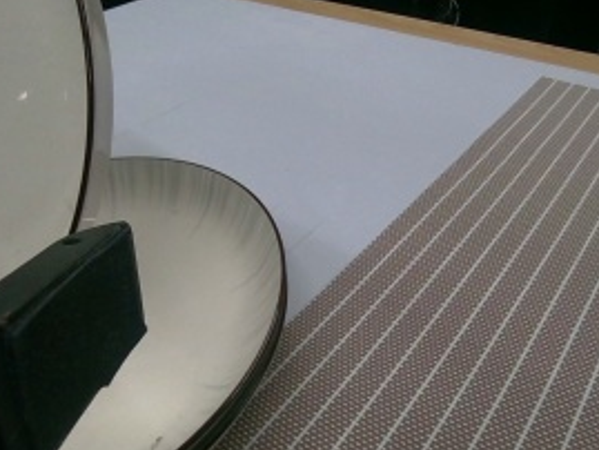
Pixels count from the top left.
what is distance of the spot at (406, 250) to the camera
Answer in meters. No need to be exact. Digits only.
0.24
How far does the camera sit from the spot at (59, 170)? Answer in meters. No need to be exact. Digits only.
0.18
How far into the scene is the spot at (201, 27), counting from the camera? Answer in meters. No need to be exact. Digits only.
0.52
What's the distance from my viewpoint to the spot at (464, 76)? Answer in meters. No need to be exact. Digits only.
0.39
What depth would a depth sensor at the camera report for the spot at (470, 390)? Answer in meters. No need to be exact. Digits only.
0.18
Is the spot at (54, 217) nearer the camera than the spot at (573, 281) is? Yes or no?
Yes
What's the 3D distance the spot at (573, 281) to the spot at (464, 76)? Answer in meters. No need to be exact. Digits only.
0.23
